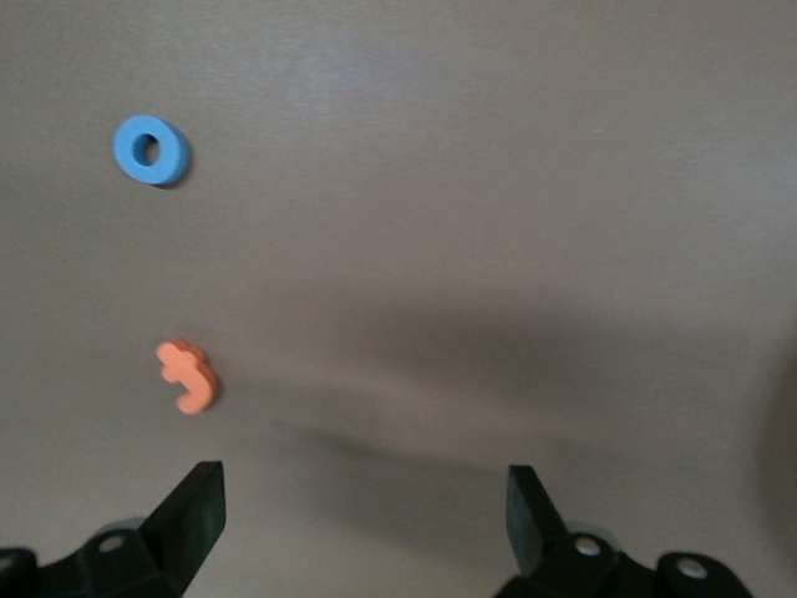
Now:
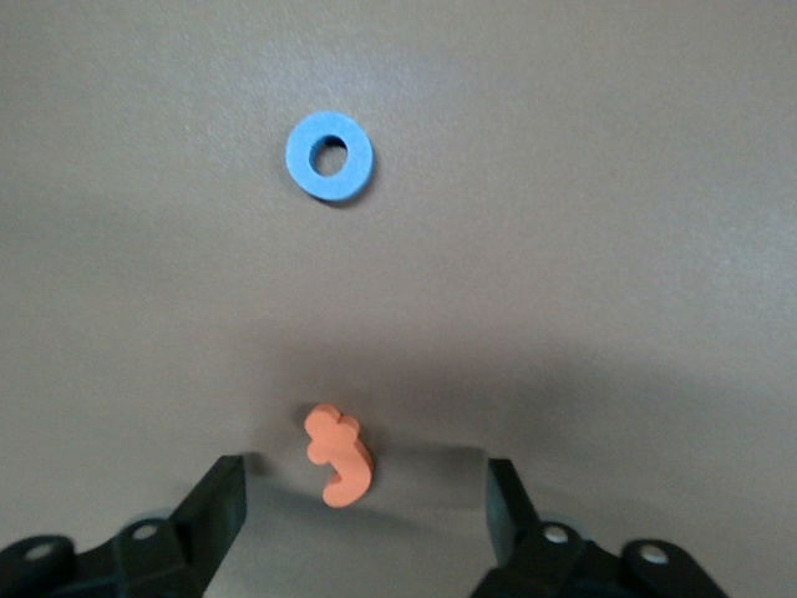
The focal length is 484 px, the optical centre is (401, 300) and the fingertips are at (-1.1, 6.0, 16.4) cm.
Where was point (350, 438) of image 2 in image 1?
[191, 362]
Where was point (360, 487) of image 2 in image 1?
[205, 399]
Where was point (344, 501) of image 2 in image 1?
[194, 409]
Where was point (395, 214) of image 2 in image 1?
[214, 194]
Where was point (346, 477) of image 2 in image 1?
[194, 392]
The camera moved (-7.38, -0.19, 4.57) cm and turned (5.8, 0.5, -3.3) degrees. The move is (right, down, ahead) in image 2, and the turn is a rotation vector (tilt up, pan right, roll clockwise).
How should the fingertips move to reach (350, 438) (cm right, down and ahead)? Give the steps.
Same point in image 1: (191, 362)
Lens distortion: small
Without the rotation = (191, 362) rotated by (-5.8, -0.5, 3.3) degrees = (178, 400)
Disparity in x = 178 - 350 = -172 px
Pixels from centre = 178 - 401 = -223 px
Depth = (focal length * move right - pixels from centre * move ahead) / disparity = (484 * (-7.38) - (-223) * 4.57) / (-172) = (-3571.92 - (-1019.11)) / (-172) = -2552.81 / (-172) = 14.8 cm
Right of the camera = (x - centre x) * depth / focal length = (350 - 401) * 14.8 / 484 = -1.6 cm
Down from the camera = (y - centre y) * depth / focal length = (438 - 300) * 14.8 / 484 = 4.2 cm
Offset = (right, down, depth) - fingertips = (-1.6, 4.2, 14.8) - (-1.1, 6.0, 16.4) = (-0.5, -1.8, -1.6) cm
Between the fingers? no
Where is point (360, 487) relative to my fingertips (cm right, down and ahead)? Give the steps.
Same point in image 1: (205, 399)
Lens distortion: small
Without the rotation = (205, 399) rotated by (-5.8, -0.5, 3.3) degrees = (188, 440)
Disparity in x = 188 - 360 = -172 px
Pixels from centre = 188 - 401 = -213 px
Depth = (focal length * move right - pixels from centre * move ahead) / disparity = (484 * (-7.38) - (-213) * 4.57) / (-172) = (-3571.92 - (-973.41)) / (-172) = -2598.51 / (-172) = 15.1 cm
Right of the camera = (x - centre x) * depth / focal length = (360 - 401) * 15.1 / 484 = -1.3 cm
Down from the camera = (y - centre y) * depth / focal length = (487 - 300) * 15.1 / 484 = 5.8 cm
Offset = (right, down, depth) - fingertips = (-1.3, 5.8, 15.1) - (-1.1, 6.0, 16.4) = (-0.2, -0.2, -1.3) cm
Between the fingers? yes
